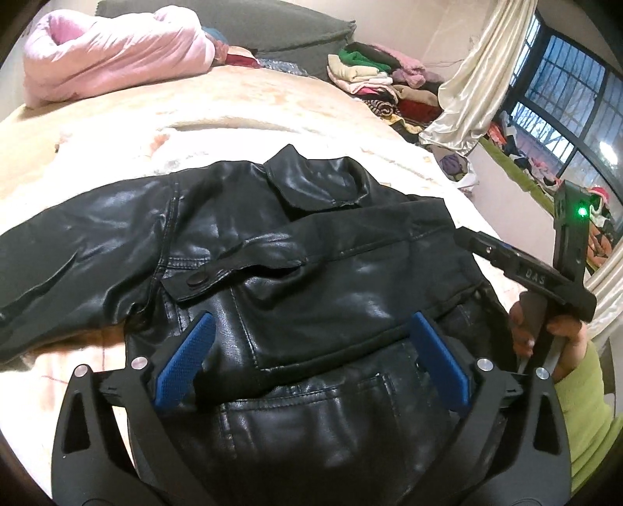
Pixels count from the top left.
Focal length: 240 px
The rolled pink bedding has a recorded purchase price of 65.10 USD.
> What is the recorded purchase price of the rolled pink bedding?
65.10 USD
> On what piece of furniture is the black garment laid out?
A bed
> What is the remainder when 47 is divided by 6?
5
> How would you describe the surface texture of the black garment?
Shiny, creased and leather-like
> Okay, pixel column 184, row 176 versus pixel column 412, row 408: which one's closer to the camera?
pixel column 412, row 408
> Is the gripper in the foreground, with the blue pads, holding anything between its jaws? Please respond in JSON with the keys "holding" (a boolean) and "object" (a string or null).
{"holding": false, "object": null}
